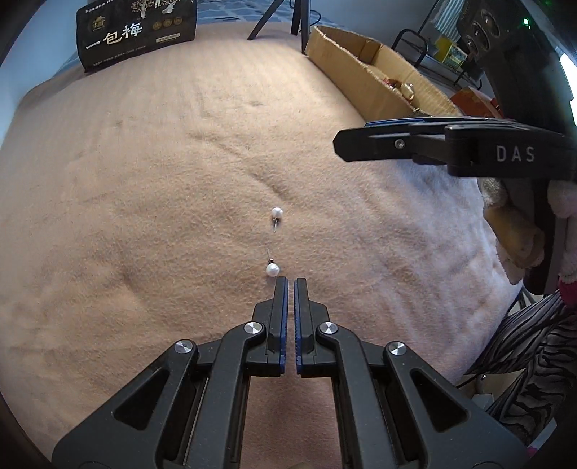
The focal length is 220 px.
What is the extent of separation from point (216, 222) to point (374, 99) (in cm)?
21.6

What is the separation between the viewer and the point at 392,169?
22.0 cm

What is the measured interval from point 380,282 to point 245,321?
10.8cm

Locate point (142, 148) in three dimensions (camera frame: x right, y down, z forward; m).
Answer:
(-0.137, -0.074, 0.165)

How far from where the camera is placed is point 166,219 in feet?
0.480

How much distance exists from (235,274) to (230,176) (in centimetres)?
7.9

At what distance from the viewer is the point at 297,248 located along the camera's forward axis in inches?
6.30

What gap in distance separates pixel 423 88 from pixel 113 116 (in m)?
0.466

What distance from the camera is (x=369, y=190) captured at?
0.199m

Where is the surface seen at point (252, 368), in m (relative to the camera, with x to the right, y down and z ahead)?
(-0.013, 0.049, 0.065)

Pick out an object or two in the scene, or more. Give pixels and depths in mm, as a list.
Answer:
- tan blanket (144, 180): 154 mm

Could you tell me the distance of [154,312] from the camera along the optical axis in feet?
0.396

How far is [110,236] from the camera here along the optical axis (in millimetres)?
130

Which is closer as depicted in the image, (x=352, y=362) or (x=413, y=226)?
(x=352, y=362)

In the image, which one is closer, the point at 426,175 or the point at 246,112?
the point at 246,112

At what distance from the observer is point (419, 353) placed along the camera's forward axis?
0.476ft

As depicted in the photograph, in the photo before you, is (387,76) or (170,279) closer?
(170,279)

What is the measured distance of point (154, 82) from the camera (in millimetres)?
208
